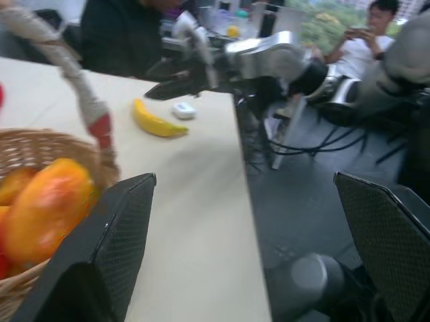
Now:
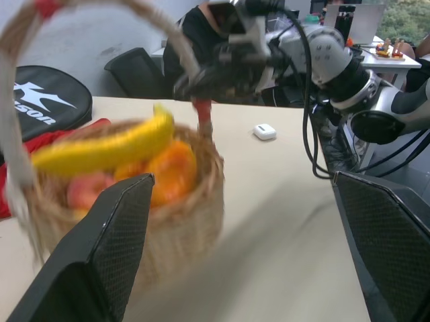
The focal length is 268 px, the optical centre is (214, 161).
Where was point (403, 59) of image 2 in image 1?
hidden
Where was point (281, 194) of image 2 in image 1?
[194, 171]
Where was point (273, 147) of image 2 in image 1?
[191, 126]
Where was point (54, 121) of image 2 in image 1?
out of view
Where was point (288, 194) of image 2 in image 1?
[201, 170]
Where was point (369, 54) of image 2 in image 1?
hidden
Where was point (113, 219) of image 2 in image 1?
on the gripper
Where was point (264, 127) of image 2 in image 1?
[183, 105]
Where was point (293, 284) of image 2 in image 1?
[197, 256]
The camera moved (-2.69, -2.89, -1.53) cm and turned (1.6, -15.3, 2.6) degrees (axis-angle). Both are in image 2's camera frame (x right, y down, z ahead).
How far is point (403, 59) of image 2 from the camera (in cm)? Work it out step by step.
Same point in image 1: hidden, so can't triangulate
Depth ≈ 108.9 cm
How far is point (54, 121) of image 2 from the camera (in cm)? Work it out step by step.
Same point in image 1: out of view, so can't triangulate
Depth ≈ 62.1 cm
